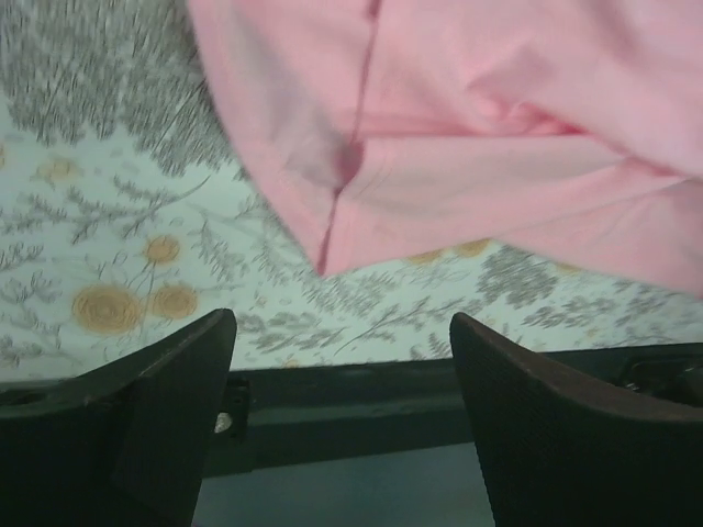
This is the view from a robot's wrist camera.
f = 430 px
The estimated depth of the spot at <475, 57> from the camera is 25.0 centimeters.
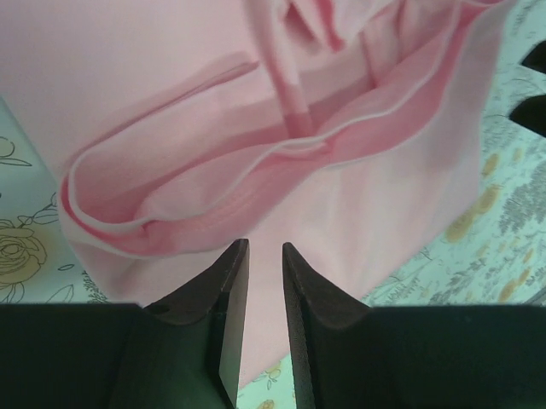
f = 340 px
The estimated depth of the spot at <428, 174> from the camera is 23.2 centimeters.
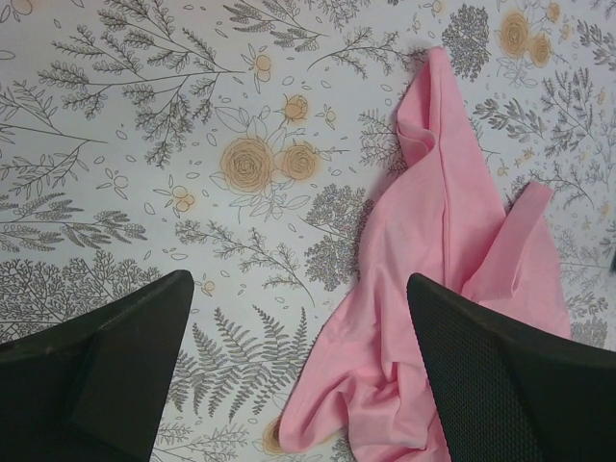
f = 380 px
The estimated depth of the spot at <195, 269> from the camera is 27.2 centimeters.
